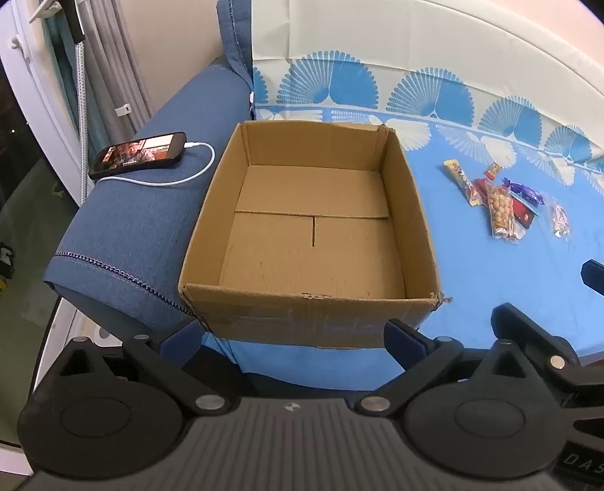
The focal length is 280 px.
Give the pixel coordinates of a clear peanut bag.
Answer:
[500,212]

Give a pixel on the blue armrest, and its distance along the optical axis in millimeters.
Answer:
[144, 227], 306 millimeters

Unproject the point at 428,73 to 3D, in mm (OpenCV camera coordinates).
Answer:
(350, -472, 565)

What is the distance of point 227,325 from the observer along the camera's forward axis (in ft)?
1.088

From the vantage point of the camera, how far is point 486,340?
339mm

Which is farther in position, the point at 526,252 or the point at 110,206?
the point at 526,252

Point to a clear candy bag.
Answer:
(561, 219)

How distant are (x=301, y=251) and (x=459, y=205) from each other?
0.349 metres

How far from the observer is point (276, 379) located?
13.38 inches

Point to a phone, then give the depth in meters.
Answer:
(138, 153), 0.355 meters

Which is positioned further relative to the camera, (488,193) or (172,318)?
(488,193)

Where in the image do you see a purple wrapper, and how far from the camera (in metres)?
(527, 191), 0.485 metres

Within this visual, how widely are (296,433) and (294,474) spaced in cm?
1.1

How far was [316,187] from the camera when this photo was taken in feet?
1.626

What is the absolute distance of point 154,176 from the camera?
345 mm

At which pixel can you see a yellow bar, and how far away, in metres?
(459,178), 0.515 metres

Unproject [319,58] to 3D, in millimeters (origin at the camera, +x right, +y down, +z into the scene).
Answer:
(61, -485, 578)

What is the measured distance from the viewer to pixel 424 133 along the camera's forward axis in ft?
2.088

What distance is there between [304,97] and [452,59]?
0.426 meters

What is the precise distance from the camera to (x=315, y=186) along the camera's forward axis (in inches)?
19.59

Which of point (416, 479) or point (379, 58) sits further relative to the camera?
point (379, 58)

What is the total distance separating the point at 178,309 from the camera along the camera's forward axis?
317 millimetres

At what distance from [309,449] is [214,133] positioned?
1.622ft
